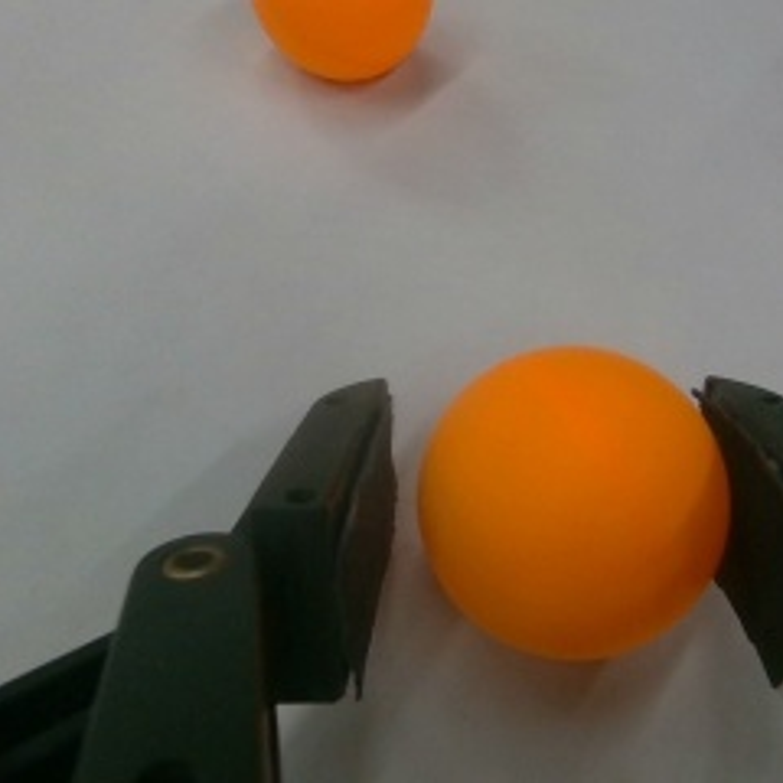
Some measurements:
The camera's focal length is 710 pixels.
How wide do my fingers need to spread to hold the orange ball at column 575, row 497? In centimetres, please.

3.3 cm

